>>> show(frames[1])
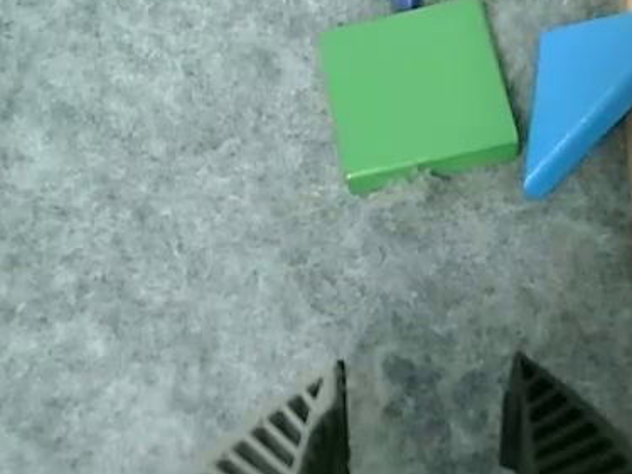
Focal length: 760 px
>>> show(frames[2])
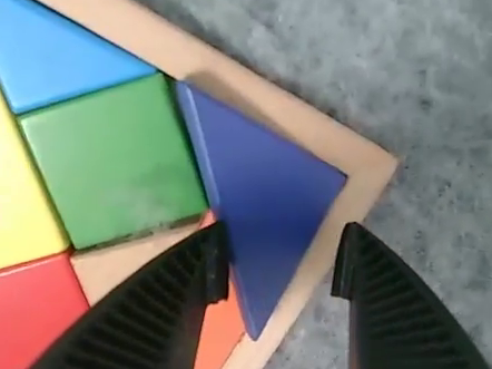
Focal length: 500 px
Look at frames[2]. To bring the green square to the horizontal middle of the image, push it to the right.
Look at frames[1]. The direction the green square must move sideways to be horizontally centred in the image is left.
